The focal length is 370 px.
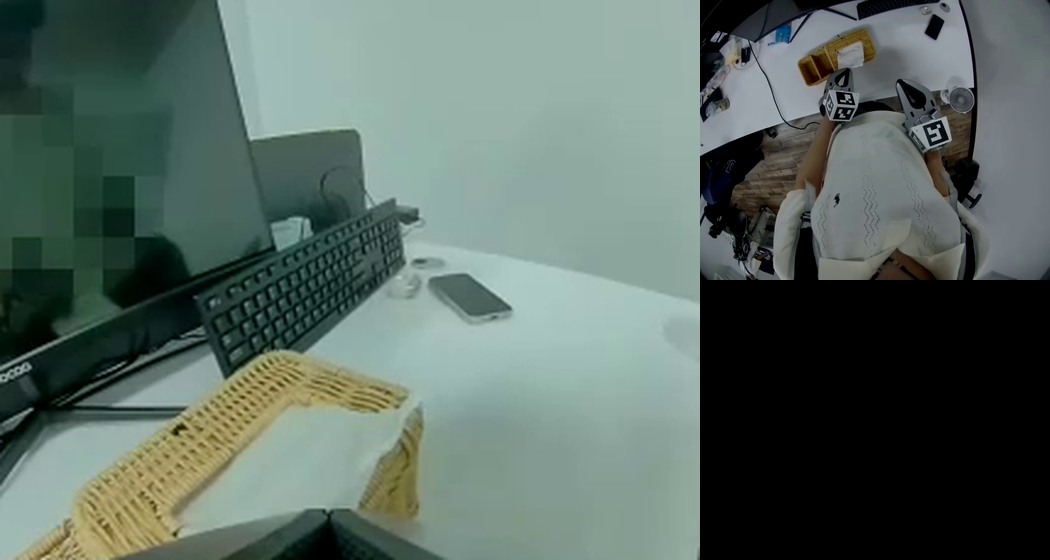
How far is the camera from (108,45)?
0.899ft

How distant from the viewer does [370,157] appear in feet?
2.887

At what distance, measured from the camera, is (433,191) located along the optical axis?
0.789 metres

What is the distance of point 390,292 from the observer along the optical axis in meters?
0.587

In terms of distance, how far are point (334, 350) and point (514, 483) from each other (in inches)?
9.96

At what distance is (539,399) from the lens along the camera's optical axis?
334 millimetres

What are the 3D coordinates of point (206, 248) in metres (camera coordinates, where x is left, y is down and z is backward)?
(0.148, -0.036, -0.368)

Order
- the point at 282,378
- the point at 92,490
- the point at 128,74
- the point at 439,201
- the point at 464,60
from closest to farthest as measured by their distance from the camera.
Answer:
1. the point at 92,490
2. the point at 282,378
3. the point at 128,74
4. the point at 464,60
5. the point at 439,201

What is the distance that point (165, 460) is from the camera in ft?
0.568

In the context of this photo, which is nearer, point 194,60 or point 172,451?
point 172,451

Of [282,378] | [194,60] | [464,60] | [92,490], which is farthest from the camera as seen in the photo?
[464,60]

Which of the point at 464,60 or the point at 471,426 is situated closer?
the point at 471,426

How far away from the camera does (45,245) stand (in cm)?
25.2

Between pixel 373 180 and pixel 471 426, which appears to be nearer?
pixel 471 426

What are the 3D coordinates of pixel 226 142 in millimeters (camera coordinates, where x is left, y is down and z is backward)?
(130, -150, -377)

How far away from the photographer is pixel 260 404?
0.216 m

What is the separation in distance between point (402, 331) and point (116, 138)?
389mm

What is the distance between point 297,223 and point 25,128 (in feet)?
1.069

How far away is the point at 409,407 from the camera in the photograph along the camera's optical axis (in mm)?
202

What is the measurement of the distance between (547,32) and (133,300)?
724 millimetres

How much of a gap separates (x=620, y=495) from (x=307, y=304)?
0.367 meters

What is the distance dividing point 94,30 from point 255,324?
326mm

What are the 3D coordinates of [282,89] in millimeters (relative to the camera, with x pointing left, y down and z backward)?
(185, -555, -1011)
